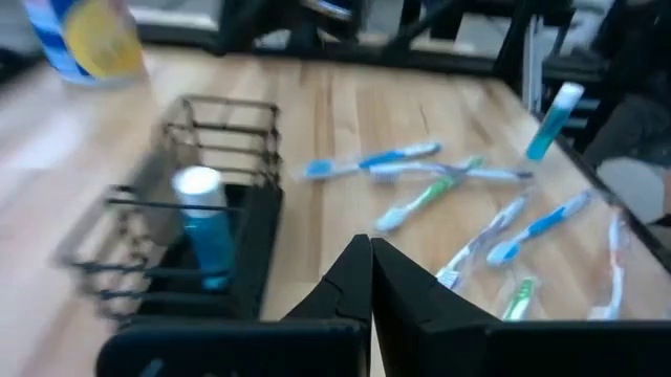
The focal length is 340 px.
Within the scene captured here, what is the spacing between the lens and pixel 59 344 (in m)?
0.20

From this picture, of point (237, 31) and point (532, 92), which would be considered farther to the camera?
point (532, 92)

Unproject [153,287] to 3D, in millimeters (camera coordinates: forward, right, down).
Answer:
(228, -125, 65)

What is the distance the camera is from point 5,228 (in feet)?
0.85

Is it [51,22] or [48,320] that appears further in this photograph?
[51,22]

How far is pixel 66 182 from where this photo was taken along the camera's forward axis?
30.4cm

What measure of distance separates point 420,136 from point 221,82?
0.29 m

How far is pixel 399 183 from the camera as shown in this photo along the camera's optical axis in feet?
1.14

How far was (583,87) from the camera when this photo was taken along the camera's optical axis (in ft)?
1.89

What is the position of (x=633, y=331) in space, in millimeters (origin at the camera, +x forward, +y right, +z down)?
(35, 31, 15)

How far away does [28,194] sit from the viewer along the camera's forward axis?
0.946 ft

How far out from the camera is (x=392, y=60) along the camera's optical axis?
0.57m

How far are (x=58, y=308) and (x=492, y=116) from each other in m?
0.51

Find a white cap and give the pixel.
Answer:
(199, 186)

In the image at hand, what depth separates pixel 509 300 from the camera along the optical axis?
25.2 cm

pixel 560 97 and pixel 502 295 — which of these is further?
pixel 560 97

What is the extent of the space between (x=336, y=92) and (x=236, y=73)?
0.15 meters

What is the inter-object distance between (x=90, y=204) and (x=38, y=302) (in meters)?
0.09
